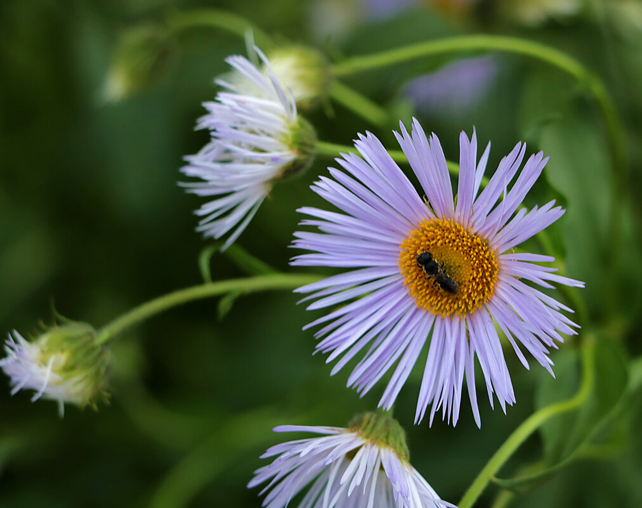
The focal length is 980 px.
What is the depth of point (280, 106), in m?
0.130
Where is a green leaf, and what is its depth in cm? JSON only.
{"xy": [583, 202], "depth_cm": 15.9}
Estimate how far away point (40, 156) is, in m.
0.209
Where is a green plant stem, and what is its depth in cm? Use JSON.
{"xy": [509, 48], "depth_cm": 14.2}
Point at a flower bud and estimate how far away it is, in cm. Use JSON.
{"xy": [288, 75], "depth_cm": 14.2}
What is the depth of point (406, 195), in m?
0.126
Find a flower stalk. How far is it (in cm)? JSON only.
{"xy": [200, 294], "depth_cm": 13.1}
